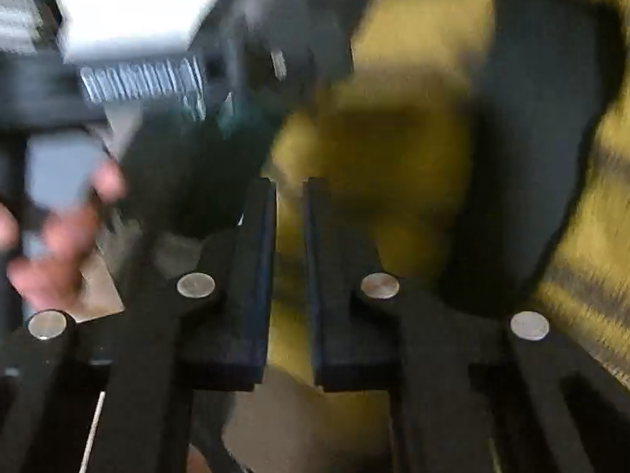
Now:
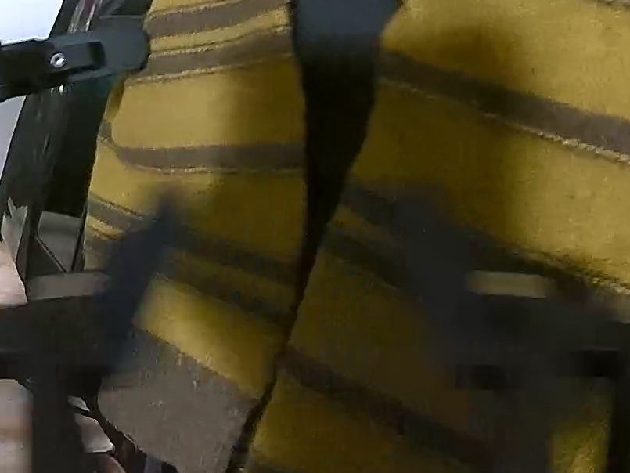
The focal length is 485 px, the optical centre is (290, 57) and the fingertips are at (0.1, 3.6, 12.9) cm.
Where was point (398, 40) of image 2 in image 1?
[614, 140]
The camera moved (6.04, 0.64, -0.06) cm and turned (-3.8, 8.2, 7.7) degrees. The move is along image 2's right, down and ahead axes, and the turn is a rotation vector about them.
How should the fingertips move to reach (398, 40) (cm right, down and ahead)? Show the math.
Match in image 1: (614, 140)
Lens distortion: too large to triangulate
Depth by eye ≈ 15.2 cm
Right of the camera = (x - centre x) · depth / focal length = (398 - 290) · 15.2 / 485 = 3.4 cm
Down from the camera = (y - centre y) · depth / focal length = (40 - 57) · 15.2 / 485 = -0.5 cm
From the fingertips = (right, down, depth) - fingertips = (3.4, -0.5, 15.2) - (0.1, 3.6, 12.9) = (3.3, -4.1, 2.3) cm
Between the fingers? no
